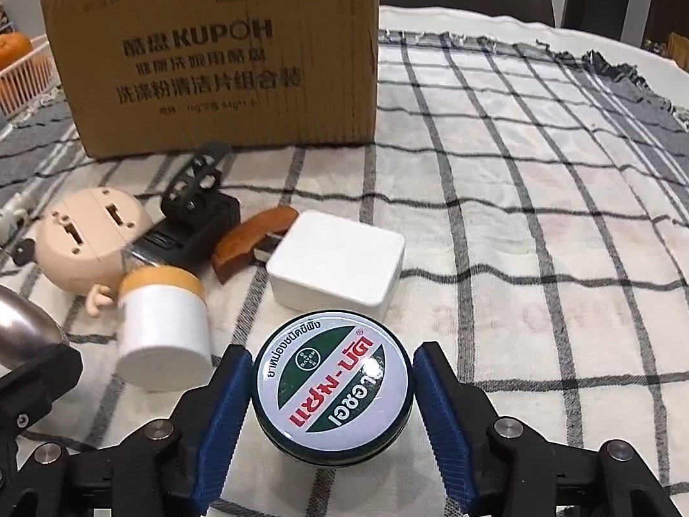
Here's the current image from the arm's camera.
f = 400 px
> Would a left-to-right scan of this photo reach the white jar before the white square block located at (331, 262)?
yes
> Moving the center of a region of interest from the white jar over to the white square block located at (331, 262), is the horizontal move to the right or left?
right
